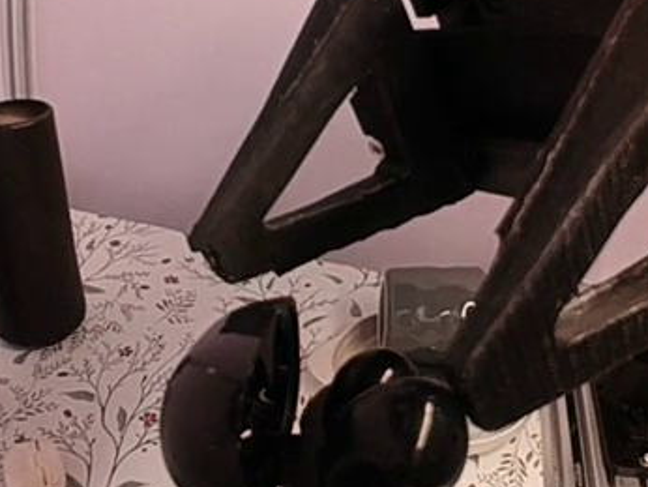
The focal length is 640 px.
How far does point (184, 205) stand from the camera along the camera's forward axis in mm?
814

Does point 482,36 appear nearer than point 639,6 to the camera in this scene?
No

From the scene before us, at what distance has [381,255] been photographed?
75.6cm

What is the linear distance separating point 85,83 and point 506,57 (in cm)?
74.1

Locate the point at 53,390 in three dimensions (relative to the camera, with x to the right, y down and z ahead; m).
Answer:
(-0.232, 0.126, 0.507)

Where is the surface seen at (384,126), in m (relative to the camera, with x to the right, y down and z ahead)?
(0.015, -0.029, 0.157)

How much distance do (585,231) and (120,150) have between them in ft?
2.613

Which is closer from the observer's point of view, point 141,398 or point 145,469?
point 145,469

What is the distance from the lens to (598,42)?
0.112 m

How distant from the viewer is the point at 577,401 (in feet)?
1.805

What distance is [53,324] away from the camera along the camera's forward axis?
21.68 inches

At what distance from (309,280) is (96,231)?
0.272 m

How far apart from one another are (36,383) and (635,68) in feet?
1.790

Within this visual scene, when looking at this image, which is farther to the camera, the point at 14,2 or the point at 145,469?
the point at 14,2

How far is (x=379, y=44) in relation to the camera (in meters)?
0.145

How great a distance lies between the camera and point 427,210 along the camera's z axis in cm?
16.5

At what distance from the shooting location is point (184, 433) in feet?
0.247

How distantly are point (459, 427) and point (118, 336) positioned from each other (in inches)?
21.82

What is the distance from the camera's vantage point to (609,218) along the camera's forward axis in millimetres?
74

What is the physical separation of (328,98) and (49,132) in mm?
423

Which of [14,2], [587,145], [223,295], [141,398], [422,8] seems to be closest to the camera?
[587,145]

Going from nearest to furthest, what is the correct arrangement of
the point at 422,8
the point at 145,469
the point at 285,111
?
the point at 285,111
the point at 422,8
the point at 145,469

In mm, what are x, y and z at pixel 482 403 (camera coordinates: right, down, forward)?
(19, 20, 76)
